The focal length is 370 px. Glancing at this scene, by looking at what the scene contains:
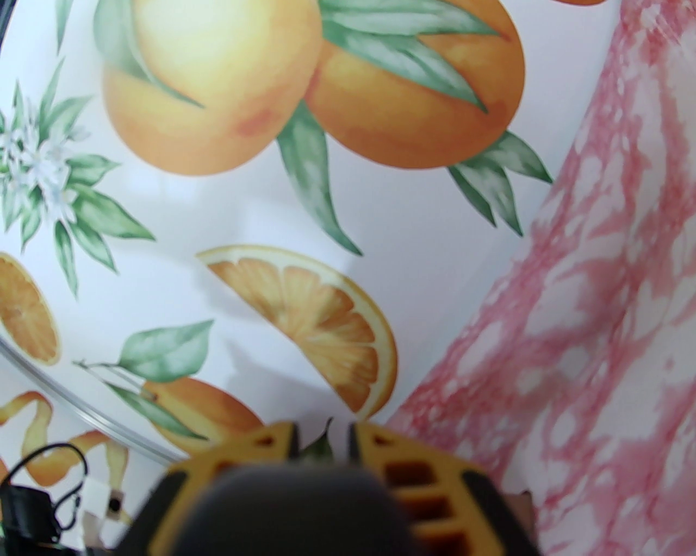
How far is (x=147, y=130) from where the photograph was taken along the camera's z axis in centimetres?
39.8

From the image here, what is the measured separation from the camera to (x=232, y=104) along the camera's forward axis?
1.243ft

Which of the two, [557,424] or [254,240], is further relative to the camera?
[254,240]

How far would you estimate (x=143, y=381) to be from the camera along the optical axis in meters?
0.595

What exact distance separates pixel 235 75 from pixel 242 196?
0.485 feet

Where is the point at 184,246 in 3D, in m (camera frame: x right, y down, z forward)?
(-0.191, -0.020, 0.463)

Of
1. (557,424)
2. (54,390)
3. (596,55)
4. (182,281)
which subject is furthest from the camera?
(54,390)

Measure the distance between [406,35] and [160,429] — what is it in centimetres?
82.5

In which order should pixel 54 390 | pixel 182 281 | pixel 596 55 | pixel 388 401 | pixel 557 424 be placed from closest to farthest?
1. pixel 557 424
2. pixel 596 55
3. pixel 182 281
4. pixel 388 401
5. pixel 54 390

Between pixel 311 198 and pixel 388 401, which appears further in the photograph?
pixel 388 401

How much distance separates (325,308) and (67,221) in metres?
0.439

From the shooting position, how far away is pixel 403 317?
472mm

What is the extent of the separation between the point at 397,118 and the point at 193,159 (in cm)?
24.6

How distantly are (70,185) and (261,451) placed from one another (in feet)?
1.819

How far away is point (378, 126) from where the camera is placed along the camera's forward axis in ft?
1.232

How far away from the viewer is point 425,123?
1.206 ft

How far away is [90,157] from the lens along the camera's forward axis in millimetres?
420

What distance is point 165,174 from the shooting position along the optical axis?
0.422 m

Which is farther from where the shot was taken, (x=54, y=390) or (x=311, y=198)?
(x=54, y=390)

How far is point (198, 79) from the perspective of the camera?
367 mm

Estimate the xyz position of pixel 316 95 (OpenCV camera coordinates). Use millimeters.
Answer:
(-11, -182, 367)

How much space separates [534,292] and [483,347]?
3.59 inches

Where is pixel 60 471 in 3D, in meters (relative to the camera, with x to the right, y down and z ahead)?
(-0.589, 0.465, 0.504)
